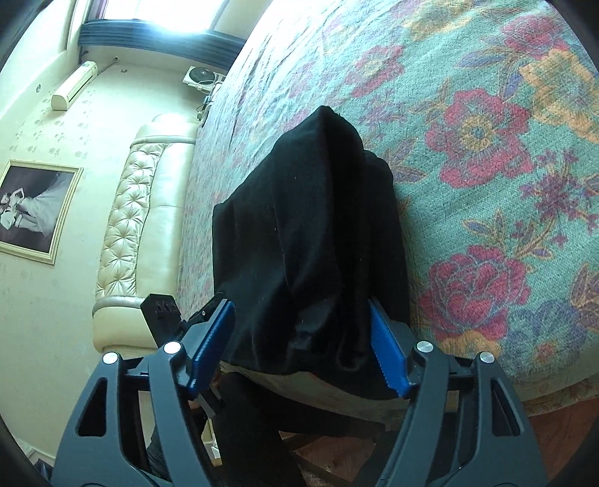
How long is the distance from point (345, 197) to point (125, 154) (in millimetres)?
2278

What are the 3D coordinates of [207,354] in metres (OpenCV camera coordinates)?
(-0.036, 0.043, 0.077)

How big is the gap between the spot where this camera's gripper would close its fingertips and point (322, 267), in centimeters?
3.0

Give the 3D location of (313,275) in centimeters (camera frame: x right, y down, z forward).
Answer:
(0.6, 1.6, 11.9)

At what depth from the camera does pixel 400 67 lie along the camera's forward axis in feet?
0.439

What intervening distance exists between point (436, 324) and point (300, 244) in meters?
0.090

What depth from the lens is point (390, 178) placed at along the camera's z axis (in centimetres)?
13.5

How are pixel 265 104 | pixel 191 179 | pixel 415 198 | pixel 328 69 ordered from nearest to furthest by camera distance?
pixel 415 198, pixel 328 69, pixel 265 104, pixel 191 179

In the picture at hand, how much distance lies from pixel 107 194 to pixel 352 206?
6.779ft

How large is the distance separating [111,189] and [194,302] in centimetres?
150.1

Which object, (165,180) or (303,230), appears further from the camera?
(165,180)

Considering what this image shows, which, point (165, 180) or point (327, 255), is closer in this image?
point (327, 255)

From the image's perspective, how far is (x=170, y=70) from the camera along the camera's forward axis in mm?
2073

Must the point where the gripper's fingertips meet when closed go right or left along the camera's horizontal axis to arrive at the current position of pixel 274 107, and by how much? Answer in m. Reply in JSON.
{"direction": "left", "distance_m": 0.044}

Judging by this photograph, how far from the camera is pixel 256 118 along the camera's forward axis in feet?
1.344

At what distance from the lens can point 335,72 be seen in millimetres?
204

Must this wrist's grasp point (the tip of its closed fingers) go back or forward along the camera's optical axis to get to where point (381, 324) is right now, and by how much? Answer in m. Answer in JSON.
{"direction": "back", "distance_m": 0.037}

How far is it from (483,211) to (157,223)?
1.539 metres

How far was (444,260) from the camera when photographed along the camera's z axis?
0.108 metres

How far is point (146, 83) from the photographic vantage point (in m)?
1.847

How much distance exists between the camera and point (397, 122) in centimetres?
14.0

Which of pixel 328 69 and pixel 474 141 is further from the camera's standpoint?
pixel 328 69

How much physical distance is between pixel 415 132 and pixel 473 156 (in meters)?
0.047

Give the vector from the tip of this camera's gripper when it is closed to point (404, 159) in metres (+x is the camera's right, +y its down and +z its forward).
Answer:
(0.068, -0.093, 0.006)

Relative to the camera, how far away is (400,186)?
0.138 metres

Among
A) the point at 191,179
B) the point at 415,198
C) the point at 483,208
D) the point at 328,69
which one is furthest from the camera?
the point at 191,179

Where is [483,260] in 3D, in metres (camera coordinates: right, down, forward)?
(0.092, 0.009, 0.089)
